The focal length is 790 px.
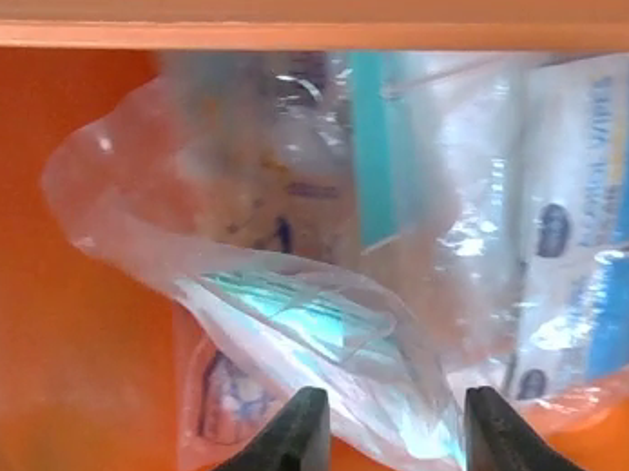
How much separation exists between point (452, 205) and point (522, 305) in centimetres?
3.3

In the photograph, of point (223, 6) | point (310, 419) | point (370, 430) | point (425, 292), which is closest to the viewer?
point (223, 6)

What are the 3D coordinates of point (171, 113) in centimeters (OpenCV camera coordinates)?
(-3.3, -2.8, 19.3)

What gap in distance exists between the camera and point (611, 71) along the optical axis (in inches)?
6.58

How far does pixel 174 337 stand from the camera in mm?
228

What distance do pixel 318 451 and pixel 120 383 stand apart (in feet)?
0.297

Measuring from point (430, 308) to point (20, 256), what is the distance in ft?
0.305

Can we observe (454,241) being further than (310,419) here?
Yes

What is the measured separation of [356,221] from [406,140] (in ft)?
0.099

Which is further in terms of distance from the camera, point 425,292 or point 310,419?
point 425,292

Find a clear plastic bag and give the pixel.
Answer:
[310,307]

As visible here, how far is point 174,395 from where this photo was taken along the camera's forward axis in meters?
0.229

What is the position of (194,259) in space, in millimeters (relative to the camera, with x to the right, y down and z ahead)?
(-25, 6, 174)

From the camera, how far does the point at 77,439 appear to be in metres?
0.180

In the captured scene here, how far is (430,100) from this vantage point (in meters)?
0.169

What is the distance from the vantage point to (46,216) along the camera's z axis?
16.9cm

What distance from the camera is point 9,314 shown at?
15.7 centimetres

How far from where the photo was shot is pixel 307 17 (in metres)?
0.090
